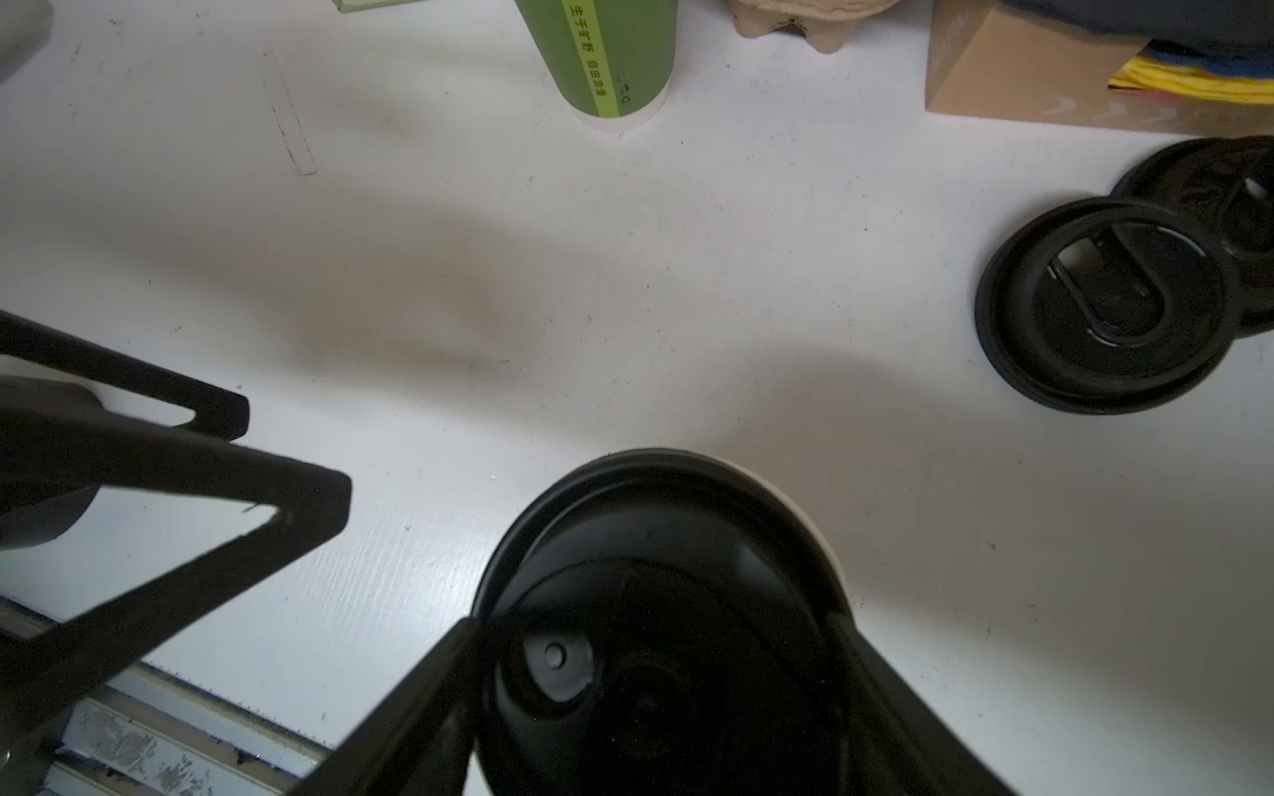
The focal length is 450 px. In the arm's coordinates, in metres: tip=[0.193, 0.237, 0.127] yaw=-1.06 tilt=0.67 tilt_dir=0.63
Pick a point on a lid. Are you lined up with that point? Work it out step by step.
Lid: pixel (662, 525)
Spot straight below the gripper: (647, 641)
Gap right in the picture ≈ 0.004 m
Gap up in the picture ≈ 0.024 m
Picture right, in the arm's axes = (cos(yaw), sin(yaw)) = (cos(-1.06), sin(-1.06)) = (0.489, -0.872)
Picture up, in the arm's axes = (-sin(yaw), cos(yaw)) = (0.872, 0.489)
Move = gap right × picture right + gap up × picture up = 0.004 × (0.489, -0.872) + 0.024 × (0.872, 0.489) = (0.023, 0.008) m
Target = tip + move = (0.193, 0.237) + (0.023, 0.008) = (0.216, 0.245) m
Distance to move = √(0.023² + 0.008²) = 0.024 m
Lined up (within 0.02 m)? 0.024 ≥ 0.02, so no
